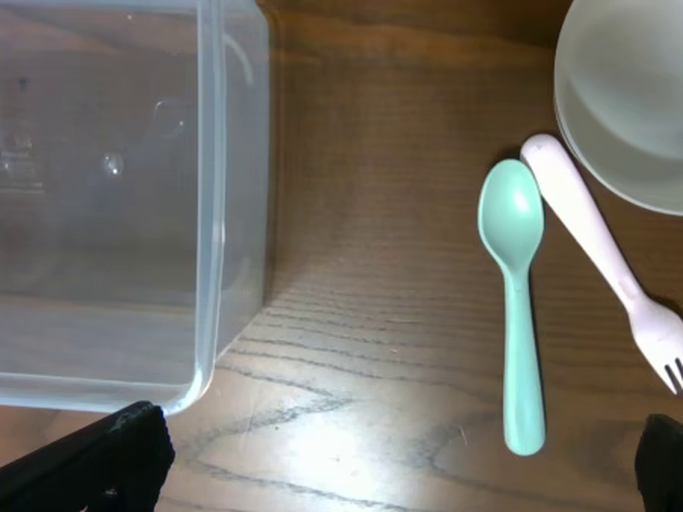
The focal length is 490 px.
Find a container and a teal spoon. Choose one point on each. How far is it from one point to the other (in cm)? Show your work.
Container: pixel (92, 100), depth ~ 26.1 cm
Teal spoon: pixel (509, 206), depth ~ 25.1 cm
Difference in the image plane ~ 22.9 cm
Depth difference = 26.1 - 25.1 = 1.0 cm
Total distance = sqrt(difference in the image plane**2 + depth difference**2) = sqrt(22.9**2 + 1.0**2) = 22.9 cm
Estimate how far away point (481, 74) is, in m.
0.247
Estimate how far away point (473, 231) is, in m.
0.260
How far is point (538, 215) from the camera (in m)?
0.251
